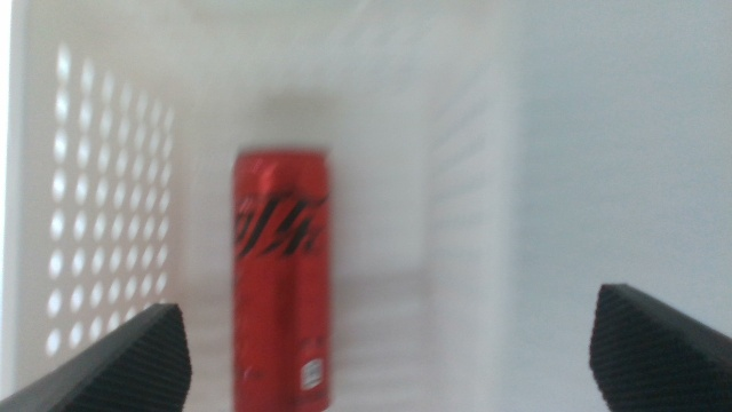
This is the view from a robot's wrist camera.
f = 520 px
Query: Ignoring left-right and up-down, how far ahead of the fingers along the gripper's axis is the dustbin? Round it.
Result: 11 cm
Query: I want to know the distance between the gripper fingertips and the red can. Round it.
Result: 15 cm
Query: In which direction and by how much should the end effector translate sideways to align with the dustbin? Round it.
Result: left: 12 cm
